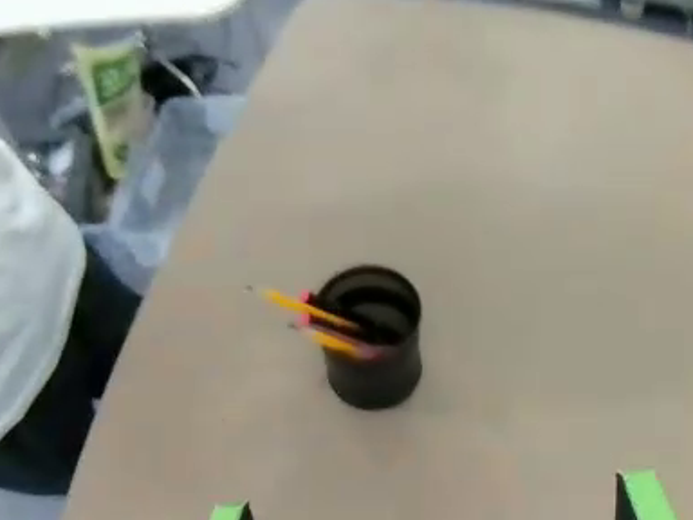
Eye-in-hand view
How far does the spot at pixel (x=208, y=17) lie from the point of view of this shot?
(a) 92.3 cm
(b) 46.3 cm
Answer:
a
whats closer to the camera the spot at pixel (x=536, y=250) or the spot at pixel (x=181, y=40)
(a) the spot at pixel (x=536, y=250)
(b) the spot at pixel (x=181, y=40)
Answer:
a
Next: the spot at pixel (x=181, y=354) or the spot at pixel (x=222, y=203), which is closer to the camera?
(a) the spot at pixel (x=181, y=354)
(b) the spot at pixel (x=222, y=203)
Answer:
a
Report the depth value at the spot at pixel (x=2, y=183).
(a) 66.6 cm
(b) 31.0 cm
Answer:
a
distance camera the spot at pixel (x=670, y=338)
(a) 54.8 cm
(b) 97.1 cm
Answer:
a
Estimate how far the spot at pixel (x=2, y=183) lies from the spot at pixel (x=181, y=40) in the physical scene.
(a) 197.7 cm
(b) 115.1 cm
Answer:
a
how far the spot at pixel (x=222, y=203) from the spot at pixel (x=536, y=250)
(a) 33.0 cm
(b) 3.6 cm
(c) 7.6 cm
(d) 15.8 cm
Answer:
a
